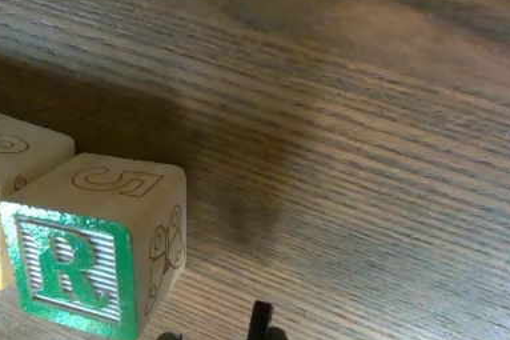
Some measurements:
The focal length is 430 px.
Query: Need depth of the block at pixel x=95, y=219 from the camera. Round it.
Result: approximately 8 centimeters
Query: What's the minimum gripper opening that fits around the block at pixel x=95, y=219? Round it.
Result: approximately 4 centimeters
